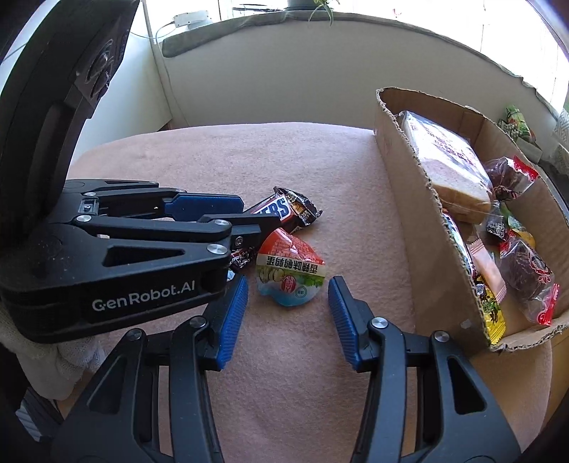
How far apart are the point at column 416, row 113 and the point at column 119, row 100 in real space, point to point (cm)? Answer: Around 72.7 centimetres, point to point.
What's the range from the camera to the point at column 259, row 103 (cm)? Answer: The depth is 60.1 centimetres.
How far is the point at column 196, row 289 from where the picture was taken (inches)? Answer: Depth: 2.4 inches.
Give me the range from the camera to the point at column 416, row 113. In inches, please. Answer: 8.1 inches from the camera.
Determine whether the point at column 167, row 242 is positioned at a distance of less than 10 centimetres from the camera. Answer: yes
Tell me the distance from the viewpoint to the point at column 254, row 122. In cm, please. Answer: That's 65.5 centimetres.
